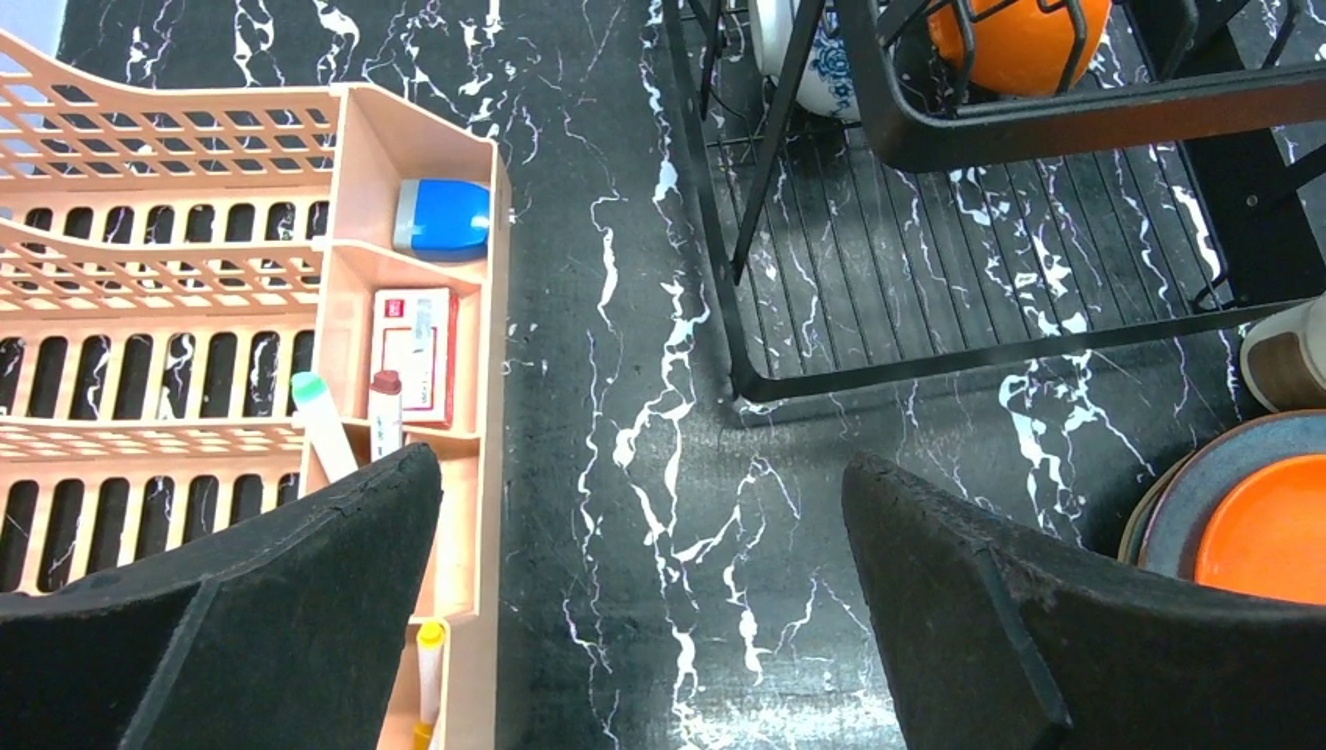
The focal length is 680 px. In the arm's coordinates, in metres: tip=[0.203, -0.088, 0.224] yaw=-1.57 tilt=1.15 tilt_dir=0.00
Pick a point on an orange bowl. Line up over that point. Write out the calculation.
Orange bowl: at (1024, 38)
Where the gripper would land: (642, 524)
Error right in the image ≈ 0.194 m
Error up in the image ≈ 0.239 m
Image right, in the arm's axes = (cos(yaw), sin(yaw)) = (cos(-1.57), sin(-1.57)) = (0.001, -1.000)
Image up, in the arm's axes = (-sin(yaw), cos(yaw)) = (1.000, 0.001)
Move = error right · image right + error up · image up = 0.194 · (0.001, -1.000) + 0.239 · (1.000, 0.001) = (0.239, -0.194) m
Goal = tip + move = (0.203, -0.088) + (0.239, -0.194) = (0.442, -0.282) m
Length of the move = √(0.239² + (-0.194)²) = 0.308 m
Lined up already (within 0.02 m)? 0.308 ≥ 0.02, so no
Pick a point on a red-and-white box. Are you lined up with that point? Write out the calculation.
Red-and-white box: at (412, 311)
Where the gripper would land: (642, 524)
Error right in the image ≈ -0.116 m
Error up in the image ≈ 0.101 m
Image right, in the arm's axes = (cos(yaw), sin(yaw)) = (cos(-1.57), sin(-1.57)) = (0.001, -1.000)
Image up, in the arm's axes = (-sin(yaw), cos(yaw)) = (1.000, 0.001)
Move = error right · image right + error up · image up = -0.116 · (0.001, -1.000) + 0.101 · (1.000, 0.001) = (0.101, 0.116) m
Goal = tip + move = (0.203, -0.088) + (0.101, 0.116) = (0.304, 0.028) m
Length of the move = √(0.101² + 0.116²) = 0.154 m
Lined up (within 0.02 m)? 0.154 ≥ 0.02, so no
